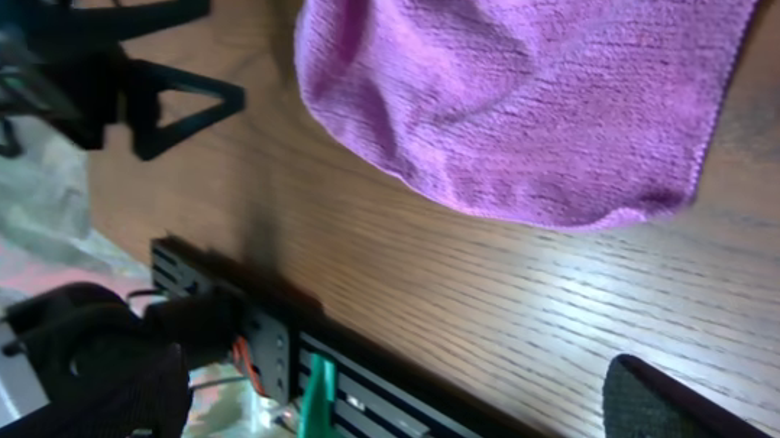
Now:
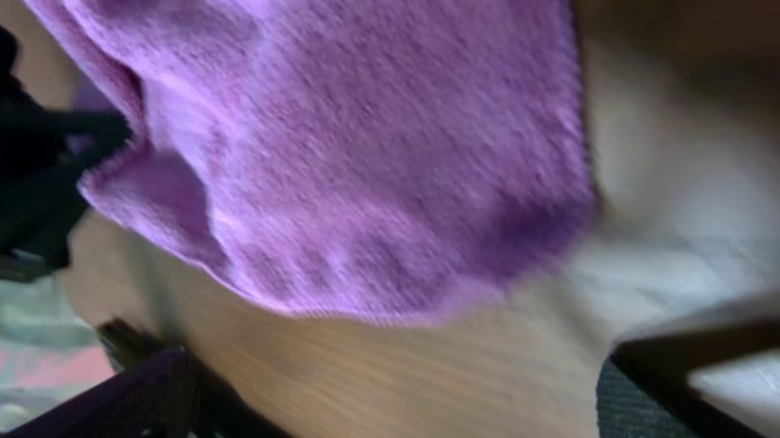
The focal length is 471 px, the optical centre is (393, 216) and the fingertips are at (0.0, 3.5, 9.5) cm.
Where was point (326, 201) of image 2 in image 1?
[538, 157]
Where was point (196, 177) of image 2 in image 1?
[386, 111]
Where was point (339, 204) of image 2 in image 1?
[544, 161]
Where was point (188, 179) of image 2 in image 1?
[382, 111]
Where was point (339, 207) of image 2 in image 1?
[542, 162]
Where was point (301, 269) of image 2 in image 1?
[496, 192]
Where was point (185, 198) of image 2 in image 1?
[379, 125]
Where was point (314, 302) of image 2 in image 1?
[497, 213]
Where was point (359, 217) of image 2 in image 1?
[550, 171]
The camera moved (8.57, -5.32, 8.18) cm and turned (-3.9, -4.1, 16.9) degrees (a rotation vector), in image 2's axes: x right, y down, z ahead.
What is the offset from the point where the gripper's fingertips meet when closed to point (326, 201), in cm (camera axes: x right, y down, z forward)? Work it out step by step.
Same point in image 1: (538, 157)
Lens distortion: small
Corrected for the turn = (538, 157) rotated by (3.9, 4.1, -16.9) degrees = (548, 76)
Shift in x = 548 − 326 = 222 px
Pixels from centre = 548 − 393 = 155 px
Depth = (focal length × move right − pixels from centre × move ahead) ÷ shift = (471 × 8.57 − 155 × 8.18) ÷ 222 = (4036.47 − 1267.9) ÷ 222 = 2768.57 ÷ 222 = 12.5 cm
Right of the camera = (x − centre x) × depth ÷ focal length = (326 − 393) × 12.5 ÷ 471 = -1.8 cm
Down from the camera = (y − centre y) × depth ÷ focal length = (201 − 216) × 12.5 ÷ 471 = -0.4 cm
From the fingertips = (right, down, depth) − fingertips = (-1.8, -0.4, 12.5) − (0.0, 3.5, 9.5) = (-1.8, -3.9, 3.0) cm
Is that point where the fingertips would close? no
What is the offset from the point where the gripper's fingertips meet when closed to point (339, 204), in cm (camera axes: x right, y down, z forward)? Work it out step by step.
Same point in image 1: (544, 161)
Lens distortion: small
Corrected for the turn = (544, 161) rotated by (3.9, 4.1, -16.9) degrees = (556, 78)
Shift in x = 556 − 339 = 217 px
Pixels from centre = 556 − 393 = 163 px
Depth = (focal length × move right − pixels from centre × move ahead) ÷ shift = (471 × 8.57 − 163 × 8.18) ÷ 217 = (4036.47 − 1333.34) ÷ 217 = 2703.13 ÷ 217 = 12.5 cm
Right of the camera = (x − centre x) × depth ÷ focal length = (339 − 393) × 12.5 ÷ 471 = -1.4 cm
Down from the camera = (y − centre y) × depth ÷ focal length = (204 − 216) × 12.5 ÷ 471 = -0.3 cm
From the fingertips = (right, down, depth) − fingertips = (-1.4, -0.3, 12.5) − (0.0, 3.5, 9.5) = (-1.4, -3.8, 3.0) cm
Is that point where the fingertips would close? no
